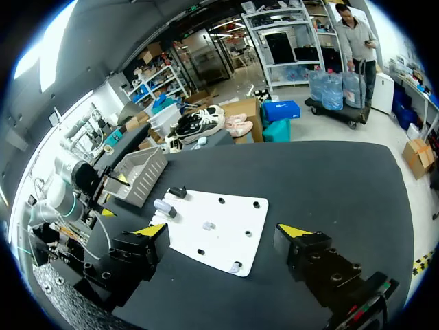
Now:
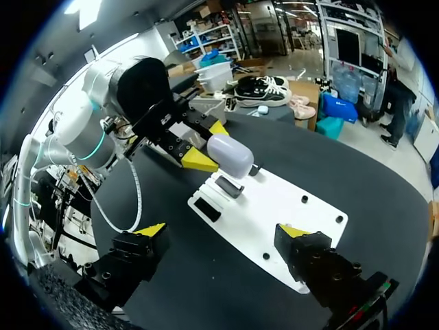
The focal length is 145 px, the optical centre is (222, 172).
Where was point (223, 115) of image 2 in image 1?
[163, 159]
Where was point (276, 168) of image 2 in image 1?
[201, 186]
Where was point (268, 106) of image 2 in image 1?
[206, 136]
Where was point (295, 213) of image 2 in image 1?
[216, 215]
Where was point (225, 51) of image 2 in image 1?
[172, 92]
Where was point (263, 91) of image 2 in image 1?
[198, 124]
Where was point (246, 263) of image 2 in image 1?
[190, 263]
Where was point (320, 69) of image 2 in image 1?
[264, 80]
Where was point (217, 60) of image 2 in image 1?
[166, 104]
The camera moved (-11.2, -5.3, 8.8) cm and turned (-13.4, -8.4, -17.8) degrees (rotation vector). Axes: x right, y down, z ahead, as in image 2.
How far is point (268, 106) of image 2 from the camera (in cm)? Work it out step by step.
Same point in image 1: (206, 136)
Lens distortion: too large to triangulate
Estimated depth ≈ 65.1 cm
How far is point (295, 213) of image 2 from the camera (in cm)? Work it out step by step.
Same point in image 1: (216, 215)
Lens distortion: too large to triangulate
Estimated depth ≈ 22.6 cm
